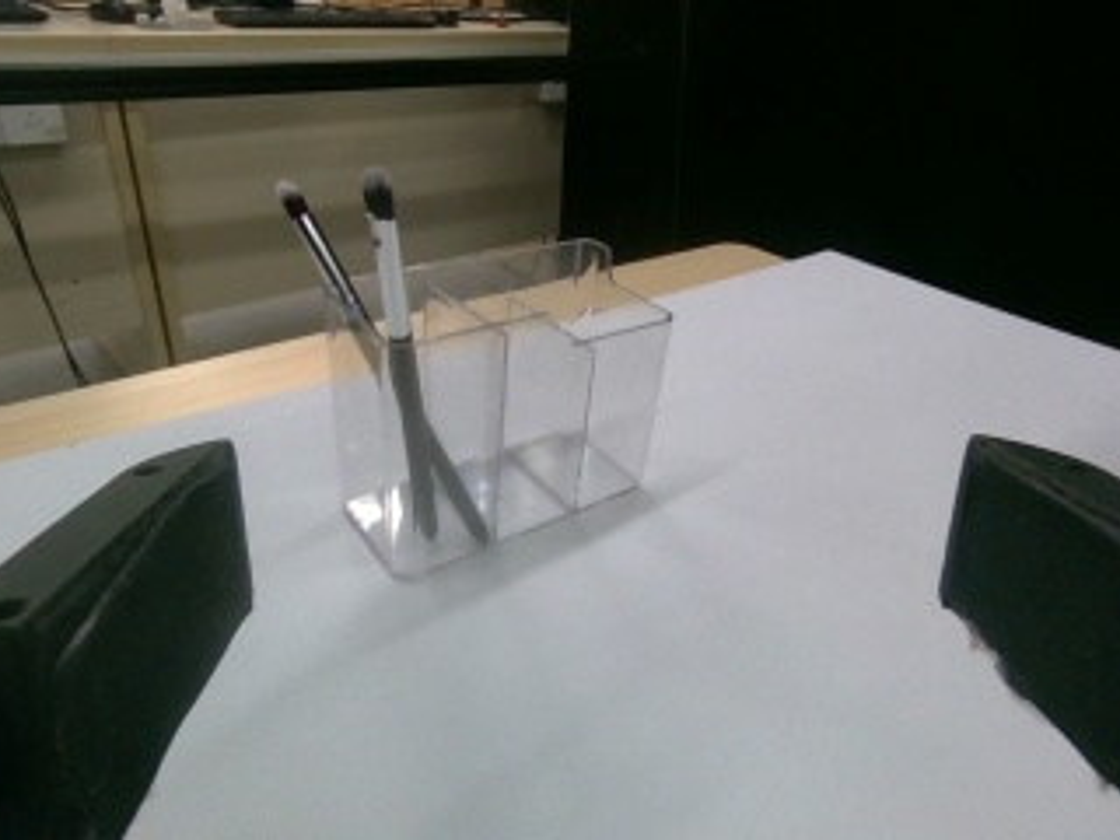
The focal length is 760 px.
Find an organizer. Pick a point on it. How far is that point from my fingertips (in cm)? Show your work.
Where the fingertips would meet: at (588, 464), depth ≈ 11.2 cm
Organizer: at (505, 404), depth ≈ 27.2 cm
Forward = object depth − fingertip depth = 27.2 − 11.2 = 16.0 cm
Right of the fingertips ≈ -1.4 cm
Down from the fingertips ≈ -1.2 cm
Distance = √(forward² + right² + down²) = √(16.0² + (-1.4)² + (-1.2)²) = 16.1 cm
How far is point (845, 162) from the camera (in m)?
1.168
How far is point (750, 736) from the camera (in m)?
0.238
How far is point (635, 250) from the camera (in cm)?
156.0
